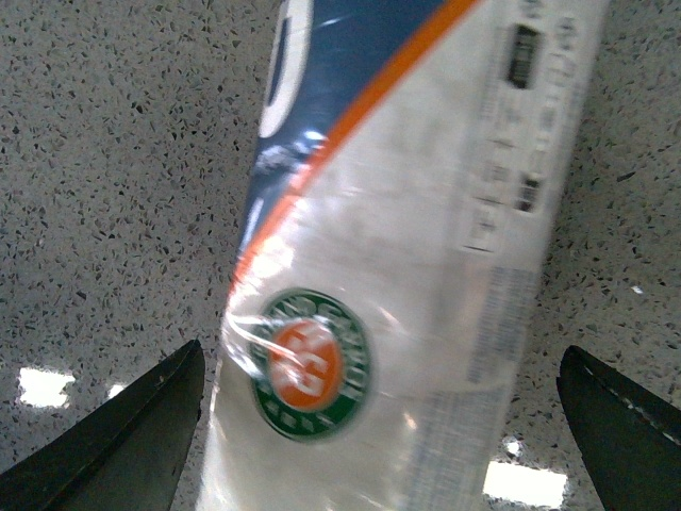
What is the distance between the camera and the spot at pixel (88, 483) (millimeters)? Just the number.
61
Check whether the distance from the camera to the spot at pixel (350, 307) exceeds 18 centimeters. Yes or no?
No.
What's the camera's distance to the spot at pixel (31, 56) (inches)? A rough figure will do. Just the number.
6
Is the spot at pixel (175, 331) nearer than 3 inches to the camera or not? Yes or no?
No.
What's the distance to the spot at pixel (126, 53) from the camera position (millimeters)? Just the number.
148
